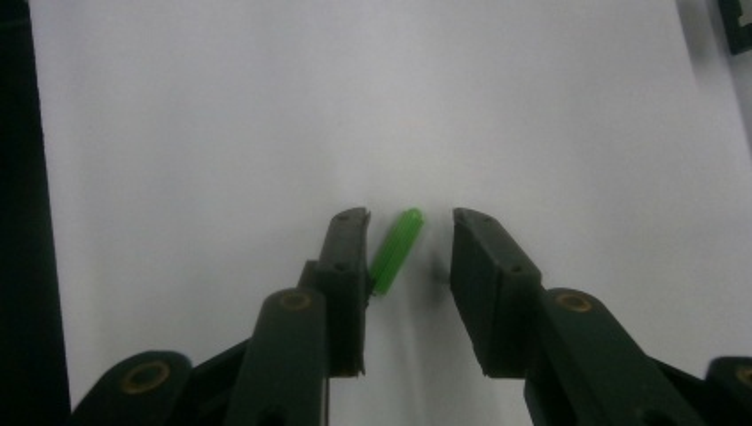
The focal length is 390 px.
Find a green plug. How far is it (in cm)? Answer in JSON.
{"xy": [392, 252], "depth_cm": 10.8}
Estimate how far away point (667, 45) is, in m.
0.113
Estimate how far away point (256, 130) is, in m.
0.114
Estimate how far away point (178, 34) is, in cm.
11.6
